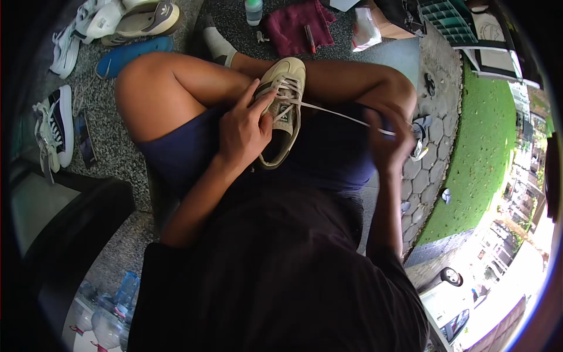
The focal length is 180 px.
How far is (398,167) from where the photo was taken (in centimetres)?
29.2

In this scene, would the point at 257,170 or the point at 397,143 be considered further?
the point at 257,170

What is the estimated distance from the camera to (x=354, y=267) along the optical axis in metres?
0.226

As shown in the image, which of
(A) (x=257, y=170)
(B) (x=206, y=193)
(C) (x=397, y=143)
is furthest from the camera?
(A) (x=257, y=170)

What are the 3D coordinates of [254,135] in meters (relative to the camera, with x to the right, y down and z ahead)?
(-0.049, -0.069, 0.283)

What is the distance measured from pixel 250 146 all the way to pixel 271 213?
0.114m

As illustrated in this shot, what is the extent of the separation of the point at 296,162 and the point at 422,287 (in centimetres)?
423.0

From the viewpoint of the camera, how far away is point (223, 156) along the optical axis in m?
0.294

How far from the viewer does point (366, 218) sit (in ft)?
1.415

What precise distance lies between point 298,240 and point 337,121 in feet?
1.081

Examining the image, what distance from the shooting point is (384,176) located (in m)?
0.307

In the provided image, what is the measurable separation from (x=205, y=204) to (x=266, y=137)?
0.163m

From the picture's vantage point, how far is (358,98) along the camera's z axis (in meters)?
0.357

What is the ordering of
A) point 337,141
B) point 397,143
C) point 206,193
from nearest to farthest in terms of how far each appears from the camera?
1. point 397,143
2. point 206,193
3. point 337,141

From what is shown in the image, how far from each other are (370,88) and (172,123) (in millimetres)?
403

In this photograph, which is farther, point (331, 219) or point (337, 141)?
point (337, 141)

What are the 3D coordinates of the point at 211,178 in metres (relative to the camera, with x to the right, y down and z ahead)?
(-0.131, 0.001, 0.301)

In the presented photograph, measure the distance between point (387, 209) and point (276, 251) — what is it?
242 millimetres

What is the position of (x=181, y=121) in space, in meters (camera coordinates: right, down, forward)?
(-0.179, -0.097, 0.262)

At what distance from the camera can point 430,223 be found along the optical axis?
4.024 feet

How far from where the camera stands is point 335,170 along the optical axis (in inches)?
16.86

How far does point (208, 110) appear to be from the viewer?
0.290 metres

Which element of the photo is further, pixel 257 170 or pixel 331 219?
pixel 257 170
